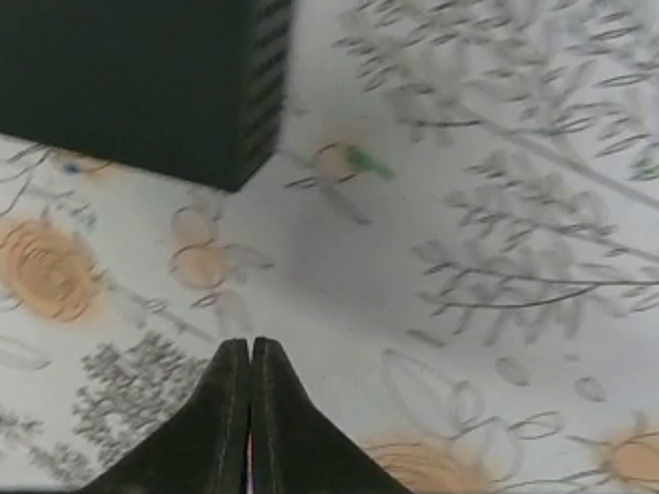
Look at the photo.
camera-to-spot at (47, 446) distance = 21.8 cm
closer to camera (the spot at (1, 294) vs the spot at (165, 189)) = The spot at (165, 189)
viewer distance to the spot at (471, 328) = 16.5 cm
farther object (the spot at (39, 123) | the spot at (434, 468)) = The spot at (434, 468)
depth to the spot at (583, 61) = 13.7 cm
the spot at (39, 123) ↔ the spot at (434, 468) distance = 11.5 cm
